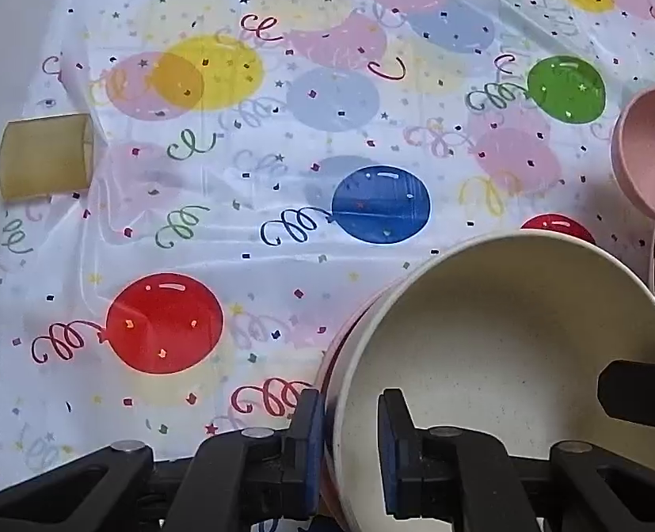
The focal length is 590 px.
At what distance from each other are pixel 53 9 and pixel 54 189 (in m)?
0.112

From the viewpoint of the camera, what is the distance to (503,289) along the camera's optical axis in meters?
0.184

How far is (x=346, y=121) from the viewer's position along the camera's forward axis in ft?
0.911

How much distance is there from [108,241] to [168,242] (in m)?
0.026

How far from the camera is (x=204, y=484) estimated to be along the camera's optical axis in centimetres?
8.3

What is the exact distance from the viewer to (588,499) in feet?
0.245

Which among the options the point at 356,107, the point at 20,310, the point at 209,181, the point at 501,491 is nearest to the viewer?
the point at 501,491

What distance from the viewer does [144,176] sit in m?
0.253

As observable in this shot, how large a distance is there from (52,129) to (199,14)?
100 millimetres

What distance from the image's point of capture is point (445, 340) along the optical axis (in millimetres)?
187

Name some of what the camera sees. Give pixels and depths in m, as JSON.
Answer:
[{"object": "tilted cream bowl", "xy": [504, 360], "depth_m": 0.191}]

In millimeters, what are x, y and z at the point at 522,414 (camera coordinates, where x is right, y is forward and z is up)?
(66, 190, -51)

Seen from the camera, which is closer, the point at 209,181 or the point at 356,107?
the point at 209,181

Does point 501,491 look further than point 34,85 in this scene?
No

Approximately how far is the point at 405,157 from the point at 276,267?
0.083 meters

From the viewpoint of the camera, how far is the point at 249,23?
28.7cm

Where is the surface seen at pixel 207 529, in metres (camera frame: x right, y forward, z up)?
(-0.016, 0.071, -0.034)

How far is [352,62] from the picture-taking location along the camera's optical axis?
0.289m
